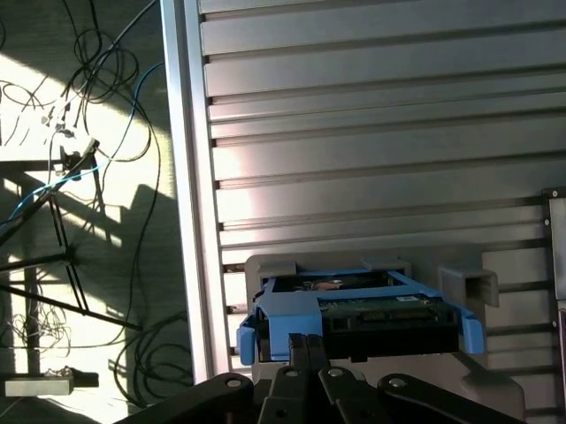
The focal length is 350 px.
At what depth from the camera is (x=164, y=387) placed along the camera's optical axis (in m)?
1.198

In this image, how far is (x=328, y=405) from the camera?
9.8 cm

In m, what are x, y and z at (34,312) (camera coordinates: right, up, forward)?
(-0.858, -0.331, 1.196)

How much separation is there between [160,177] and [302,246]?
96.6cm

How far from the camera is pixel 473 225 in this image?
1.065ft

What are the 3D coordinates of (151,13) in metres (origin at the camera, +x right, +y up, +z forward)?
(-0.441, 0.683, 1.162)

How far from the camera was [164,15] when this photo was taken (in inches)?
12.88

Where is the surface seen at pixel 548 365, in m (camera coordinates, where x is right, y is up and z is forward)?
(0.249, -0.139, 0.324)

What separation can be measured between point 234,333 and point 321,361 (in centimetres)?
22.3

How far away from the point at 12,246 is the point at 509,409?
4.738ft

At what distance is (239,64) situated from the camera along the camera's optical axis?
328 mm

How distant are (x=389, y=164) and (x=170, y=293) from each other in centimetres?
103.5

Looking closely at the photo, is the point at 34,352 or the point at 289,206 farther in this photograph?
the point at 34,352

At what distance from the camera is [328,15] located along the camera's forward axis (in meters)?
0.325

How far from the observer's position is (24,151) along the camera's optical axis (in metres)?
1.169

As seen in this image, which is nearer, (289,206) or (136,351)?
(289,206)

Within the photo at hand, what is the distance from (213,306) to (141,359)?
3.422 feet

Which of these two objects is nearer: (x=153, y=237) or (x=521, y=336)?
(x=521, y=336)

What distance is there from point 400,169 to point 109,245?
3.680ft

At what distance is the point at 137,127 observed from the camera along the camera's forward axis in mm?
1176

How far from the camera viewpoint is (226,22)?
0.327 metres
